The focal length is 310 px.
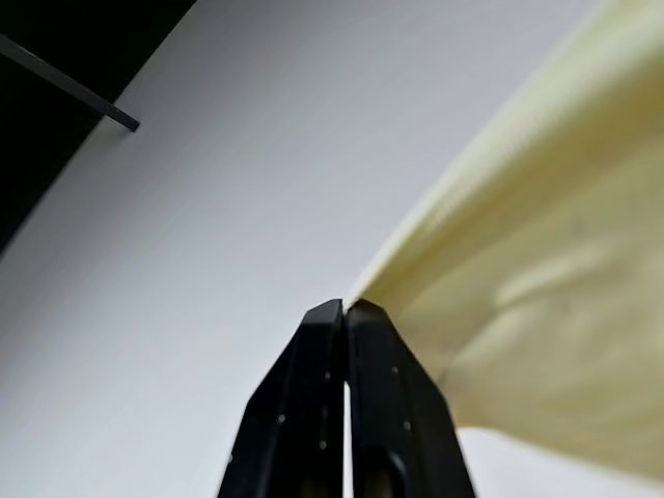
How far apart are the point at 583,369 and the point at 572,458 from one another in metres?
0.046

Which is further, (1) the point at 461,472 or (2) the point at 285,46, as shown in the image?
(2) the point at 285,46

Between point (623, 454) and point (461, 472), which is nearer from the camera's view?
point (461, 472)

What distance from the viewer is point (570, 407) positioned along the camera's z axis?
0.524ft

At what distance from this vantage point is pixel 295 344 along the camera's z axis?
0.071 metres

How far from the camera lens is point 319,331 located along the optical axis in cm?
7.4

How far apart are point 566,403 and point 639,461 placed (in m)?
0.041

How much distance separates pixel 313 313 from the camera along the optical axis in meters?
0.085

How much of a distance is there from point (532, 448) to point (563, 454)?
0.014 metres

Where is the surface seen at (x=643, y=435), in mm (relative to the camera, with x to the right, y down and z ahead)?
(150, 81, 150)

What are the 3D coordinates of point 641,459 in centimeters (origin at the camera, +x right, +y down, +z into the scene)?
(14.9, 9.3, 14.9)

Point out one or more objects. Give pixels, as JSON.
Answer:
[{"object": "white backdrop", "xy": [259, 156]}, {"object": "T-shirt", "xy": [540, 312]}]

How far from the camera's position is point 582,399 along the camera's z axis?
6.25 inches

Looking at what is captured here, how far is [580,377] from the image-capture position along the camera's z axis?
15.9cm

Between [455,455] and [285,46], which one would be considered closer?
[455,455]

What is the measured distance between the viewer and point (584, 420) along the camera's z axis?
0.158 m

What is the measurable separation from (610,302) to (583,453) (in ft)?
0.256

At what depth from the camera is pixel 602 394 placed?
0.157 m
